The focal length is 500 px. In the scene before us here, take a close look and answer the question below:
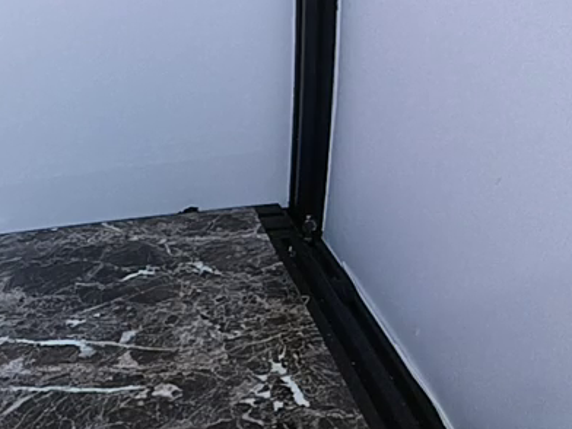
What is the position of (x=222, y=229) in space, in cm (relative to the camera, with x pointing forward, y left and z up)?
(44.0, 5.6, -1.4)

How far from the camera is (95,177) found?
0.45 metres

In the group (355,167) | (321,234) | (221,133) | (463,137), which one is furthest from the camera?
(321,234)

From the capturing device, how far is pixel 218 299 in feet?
1.15

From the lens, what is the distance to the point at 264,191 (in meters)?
0.52

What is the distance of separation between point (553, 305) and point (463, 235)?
3.18 inches

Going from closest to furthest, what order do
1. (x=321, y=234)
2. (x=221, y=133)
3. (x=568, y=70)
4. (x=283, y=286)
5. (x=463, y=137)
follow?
(x=568, y=70) < (x=463, y=137) < (x=283, y=286) < (x=221, y=133) < (x=321, y=234)

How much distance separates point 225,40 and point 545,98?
0.30m

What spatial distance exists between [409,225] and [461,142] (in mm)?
86

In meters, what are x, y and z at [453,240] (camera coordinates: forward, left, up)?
(0.304, -0.106, -0.015)

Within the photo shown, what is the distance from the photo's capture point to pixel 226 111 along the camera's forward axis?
1.528ft

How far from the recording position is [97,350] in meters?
0.29

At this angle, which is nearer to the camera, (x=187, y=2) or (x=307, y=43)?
(x=187, y=2)

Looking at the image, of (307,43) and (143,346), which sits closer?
(143,346)

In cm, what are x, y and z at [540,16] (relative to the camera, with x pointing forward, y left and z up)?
(20.9, -12.4, 9.5)

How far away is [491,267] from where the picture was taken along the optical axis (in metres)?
0.27

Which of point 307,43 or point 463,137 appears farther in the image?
point 307,43

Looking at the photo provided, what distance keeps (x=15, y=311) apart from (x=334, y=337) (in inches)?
8.98

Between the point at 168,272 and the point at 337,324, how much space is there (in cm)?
13.5

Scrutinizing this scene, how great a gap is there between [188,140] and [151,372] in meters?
0.25

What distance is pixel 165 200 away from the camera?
487mm

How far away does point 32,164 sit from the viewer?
423 millimetres

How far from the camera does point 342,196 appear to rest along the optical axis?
0.46 metres
